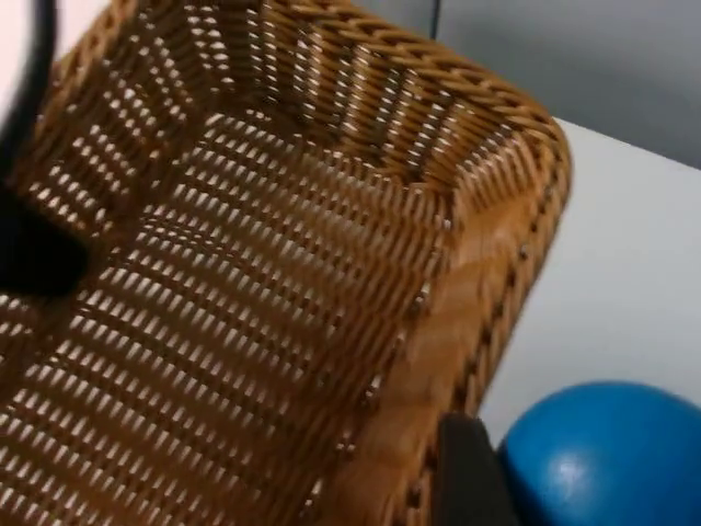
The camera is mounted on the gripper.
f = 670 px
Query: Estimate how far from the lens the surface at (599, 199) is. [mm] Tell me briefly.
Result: The z-distance from the camera to the surface at (599, 199) is 457mm.
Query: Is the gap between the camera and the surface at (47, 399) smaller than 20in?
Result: Yes.
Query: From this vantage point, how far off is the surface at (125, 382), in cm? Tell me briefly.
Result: The z-distance from the camera to the surface at (125, 382) is 29cm.
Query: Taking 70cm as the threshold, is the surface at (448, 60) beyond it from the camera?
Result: No.
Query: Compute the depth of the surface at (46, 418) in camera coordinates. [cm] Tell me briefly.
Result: In camera coordinates, the surface at (46, 418) has a depth of 29cm.
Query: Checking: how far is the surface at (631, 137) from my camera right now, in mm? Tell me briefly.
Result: The distance between the lens and the surface at (631, 137) is 531mm.
